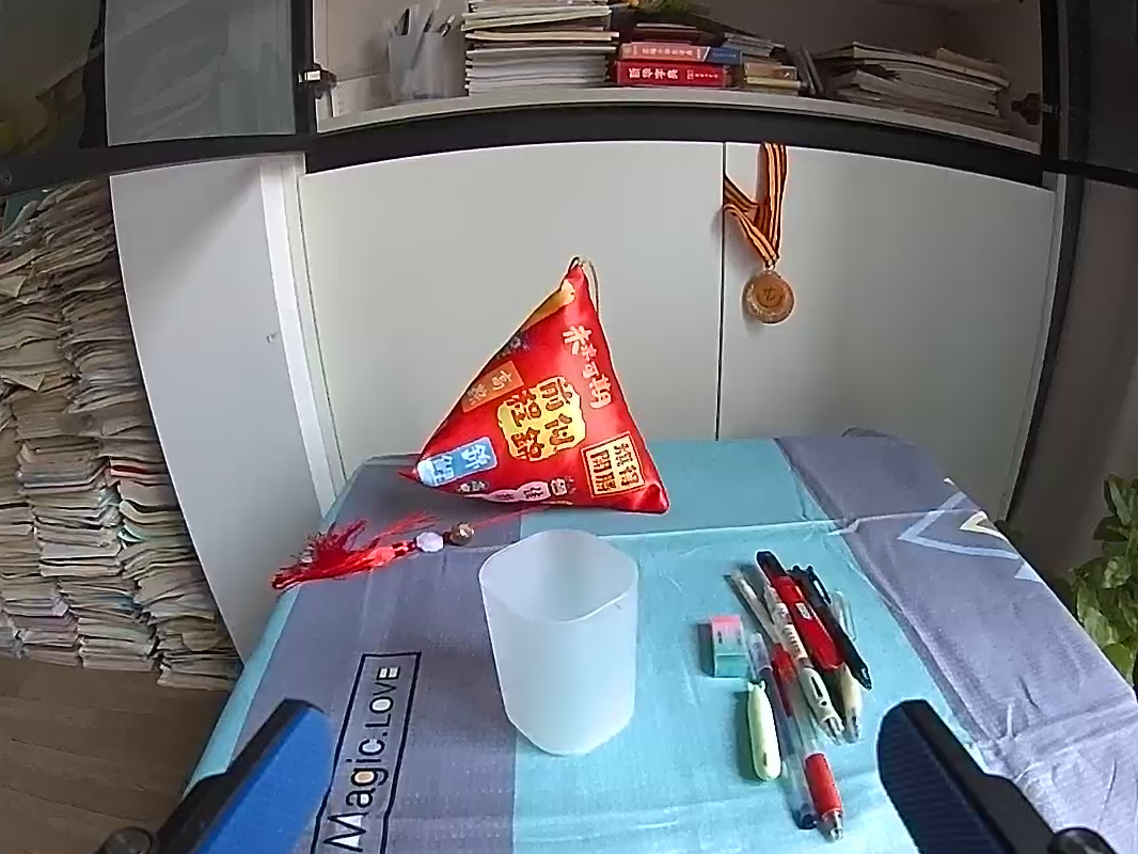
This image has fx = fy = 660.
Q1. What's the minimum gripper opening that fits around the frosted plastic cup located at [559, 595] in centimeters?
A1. Roughly 7 cm

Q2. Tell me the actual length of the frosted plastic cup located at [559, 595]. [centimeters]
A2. Roughly 12 cm

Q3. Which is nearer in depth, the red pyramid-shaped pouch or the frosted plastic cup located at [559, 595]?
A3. The frosted plastic cup

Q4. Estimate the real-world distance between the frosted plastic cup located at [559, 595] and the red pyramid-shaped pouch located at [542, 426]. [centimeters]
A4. Roughly 18 cm

